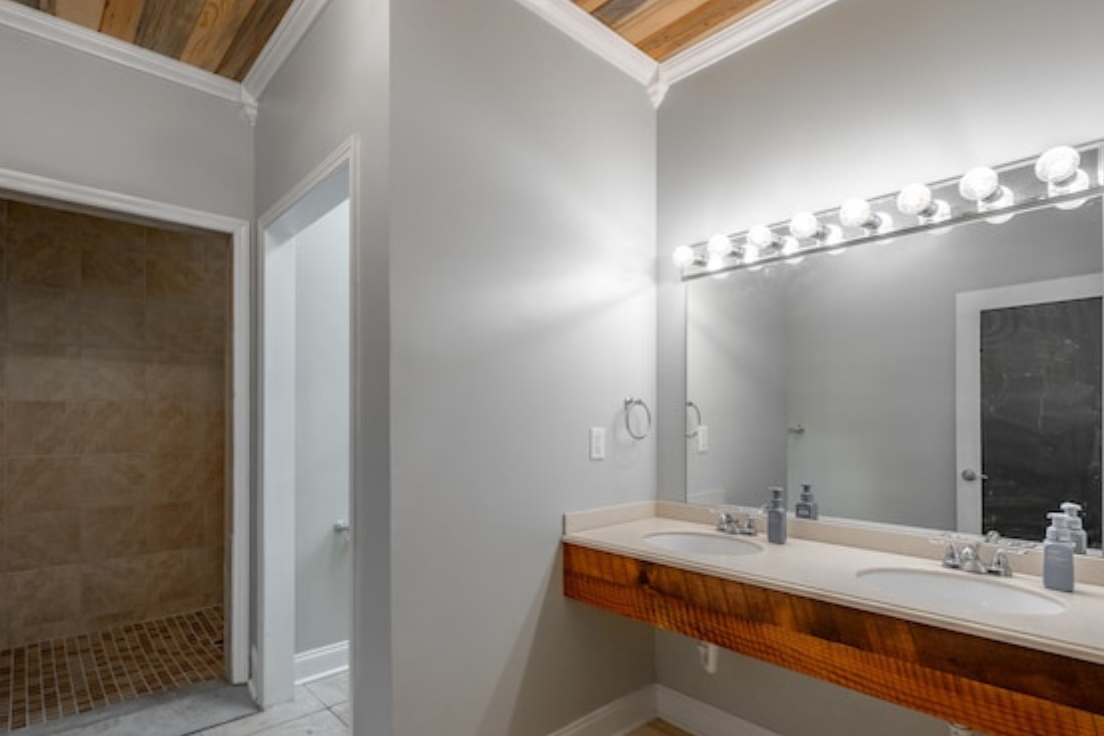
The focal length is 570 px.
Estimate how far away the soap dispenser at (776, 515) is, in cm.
190.3
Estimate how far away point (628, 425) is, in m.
2.285
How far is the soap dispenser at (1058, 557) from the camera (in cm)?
138.9
